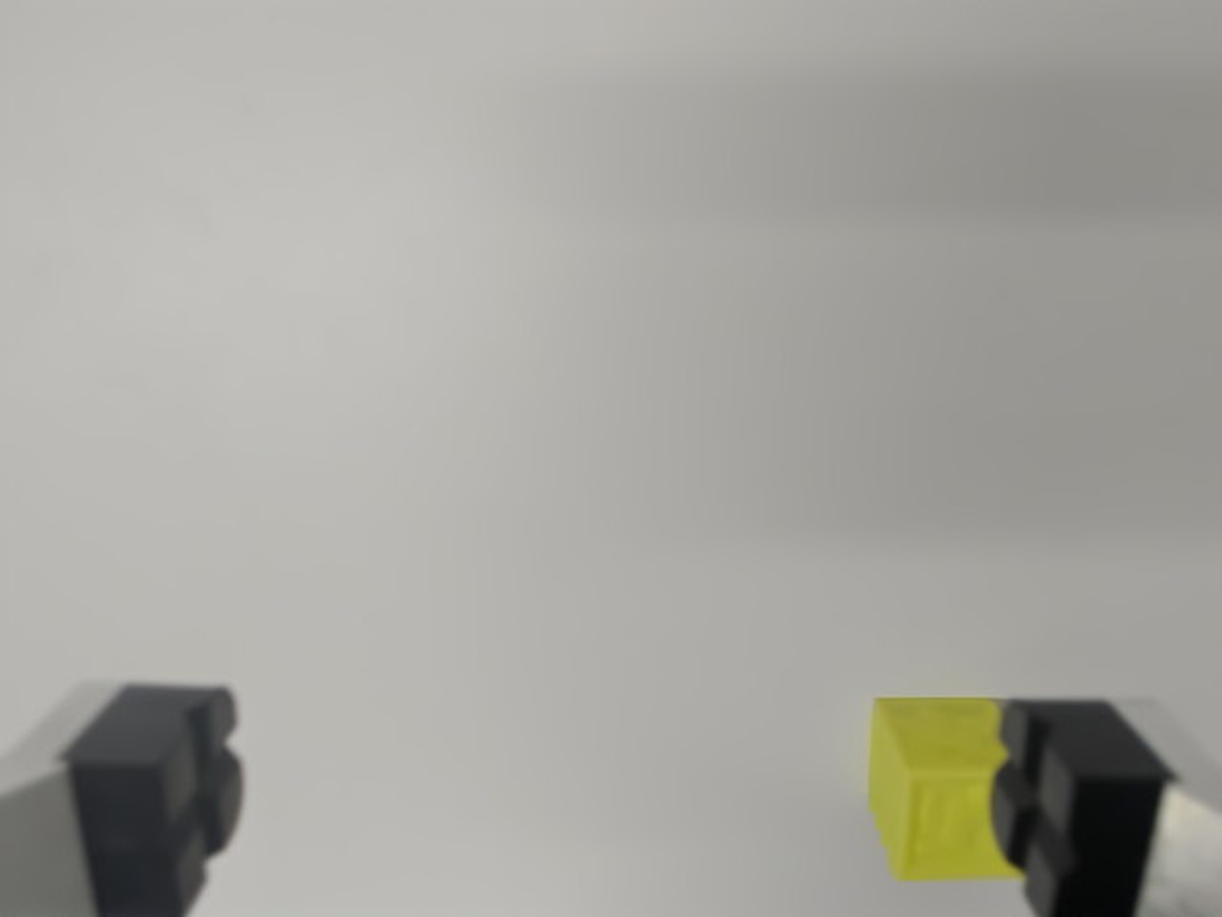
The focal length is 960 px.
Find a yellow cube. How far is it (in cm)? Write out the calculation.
Location: (938, 788)
Edges: (944, 698), (944, 879)
Apparent size = 879 - 698 = 181 px
Actual size: about 7.5 cm
Distance from the camera = focal length * actual size / apparent size = 960 * 7.5 / 181 = 39.8 cm
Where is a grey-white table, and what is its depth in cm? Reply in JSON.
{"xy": [613, 478], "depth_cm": 41.7}
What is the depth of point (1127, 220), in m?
0.38
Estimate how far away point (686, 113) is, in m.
0.38
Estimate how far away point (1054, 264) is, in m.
0.39
